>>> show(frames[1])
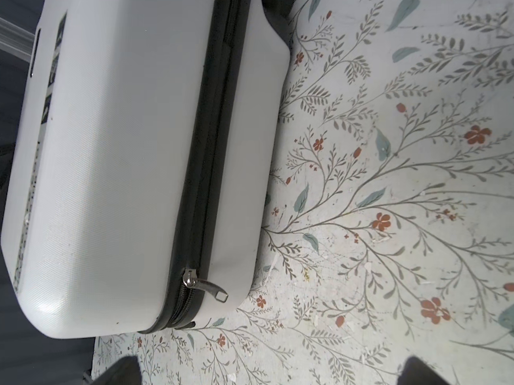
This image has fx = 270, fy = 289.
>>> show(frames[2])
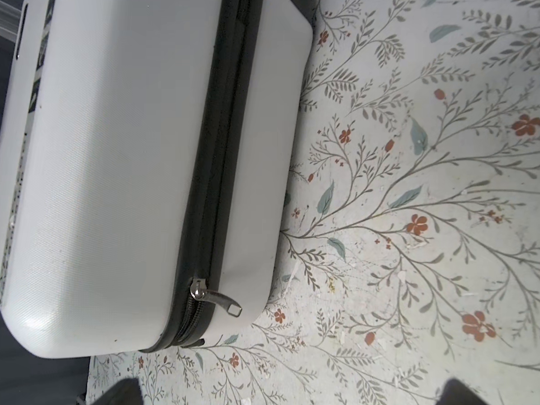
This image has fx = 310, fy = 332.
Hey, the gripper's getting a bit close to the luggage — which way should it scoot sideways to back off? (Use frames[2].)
right
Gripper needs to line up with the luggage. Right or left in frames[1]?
left
